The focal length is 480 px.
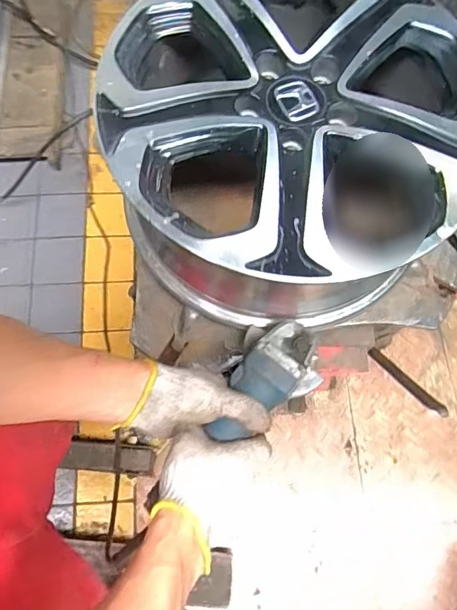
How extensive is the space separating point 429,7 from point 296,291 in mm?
395

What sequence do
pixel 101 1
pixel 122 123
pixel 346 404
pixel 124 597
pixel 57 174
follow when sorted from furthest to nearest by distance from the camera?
1. pixel 101 1
2. pixel 57 174
3. pixel 346 404
4. pixel 122 123
5. pixel 124 597

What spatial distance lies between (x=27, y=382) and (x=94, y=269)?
1125 millimetres

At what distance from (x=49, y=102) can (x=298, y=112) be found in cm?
127.2

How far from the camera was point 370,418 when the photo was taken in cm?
136.6

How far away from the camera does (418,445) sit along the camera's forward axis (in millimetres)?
1352

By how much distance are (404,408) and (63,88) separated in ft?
4.865

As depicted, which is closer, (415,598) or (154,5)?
(154,5)

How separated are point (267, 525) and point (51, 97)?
148.0 centimetres

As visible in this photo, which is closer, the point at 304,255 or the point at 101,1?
the point at 304,255

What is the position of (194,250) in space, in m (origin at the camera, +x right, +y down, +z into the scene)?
(-0.035, -0.057, 0.493)

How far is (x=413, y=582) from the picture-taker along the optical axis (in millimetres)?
1255

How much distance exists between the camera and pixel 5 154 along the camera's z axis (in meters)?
1.540

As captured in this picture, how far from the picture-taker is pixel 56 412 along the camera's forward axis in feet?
1.438

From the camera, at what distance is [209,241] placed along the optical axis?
0.496 metres

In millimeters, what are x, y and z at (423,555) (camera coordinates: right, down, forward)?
(510, 653, 1277)

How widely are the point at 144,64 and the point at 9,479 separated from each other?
1.722 ft

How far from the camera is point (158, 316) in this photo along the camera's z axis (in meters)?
0.715

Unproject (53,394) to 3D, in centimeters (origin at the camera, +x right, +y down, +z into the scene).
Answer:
(-15.7, 8.0, 42.9)

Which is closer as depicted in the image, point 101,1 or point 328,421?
point 328,421

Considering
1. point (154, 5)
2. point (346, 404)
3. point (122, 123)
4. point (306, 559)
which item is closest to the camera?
point (122, 123)

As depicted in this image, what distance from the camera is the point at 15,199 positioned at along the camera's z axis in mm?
1535

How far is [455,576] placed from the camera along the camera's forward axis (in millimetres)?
1253
